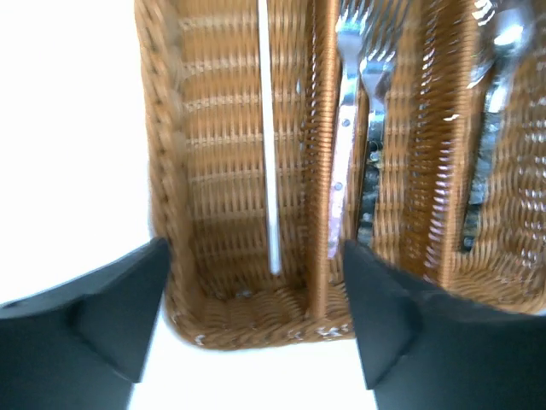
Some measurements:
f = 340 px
1. How far off is the pink-handled fork at (x=345, y=128) from the hand's fingertips? Give it in centimetres.
13.3 centimeters.
2. Sideways, where's the white chopstick at (x=269, y=154) compared to the fingertips? Give it in centimetres.
Right: 0.6 centimeters.
3. Tell me the distance from the viewpoint to the white chopstick at (x=269, y=154). Give it in centimetres.
24.5 centimeters.
